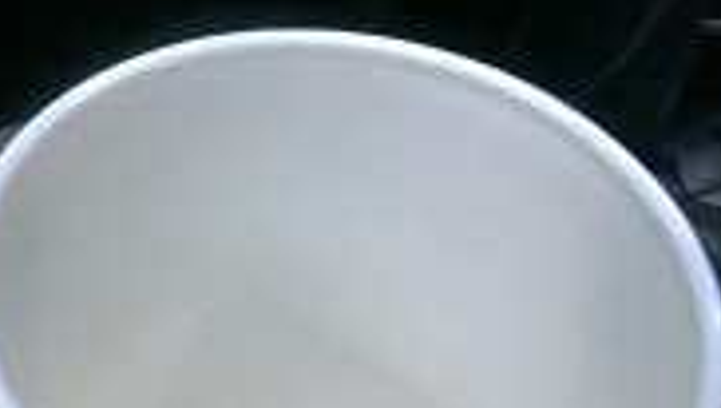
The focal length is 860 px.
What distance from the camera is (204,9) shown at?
1340mm

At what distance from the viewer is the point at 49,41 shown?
3.836 feet

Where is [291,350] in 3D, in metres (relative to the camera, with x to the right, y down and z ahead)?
(-0.011, 0.023, 0.136)

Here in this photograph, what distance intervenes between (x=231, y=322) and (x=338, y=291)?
0.056 ft

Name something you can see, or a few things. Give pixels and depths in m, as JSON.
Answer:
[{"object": "white paper cup", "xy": [342, 326], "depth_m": 0.132}]

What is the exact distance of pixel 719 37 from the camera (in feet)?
5.814

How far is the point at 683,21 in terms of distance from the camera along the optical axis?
146.6 cm

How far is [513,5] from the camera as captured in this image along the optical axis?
145.8 centimetres

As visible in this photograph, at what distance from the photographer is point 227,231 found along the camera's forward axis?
11.9cm

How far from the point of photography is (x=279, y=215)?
0.396ft

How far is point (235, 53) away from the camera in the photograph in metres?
0.101

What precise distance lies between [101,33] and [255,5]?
289mm

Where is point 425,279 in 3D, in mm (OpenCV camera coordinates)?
(8, 10, 121)
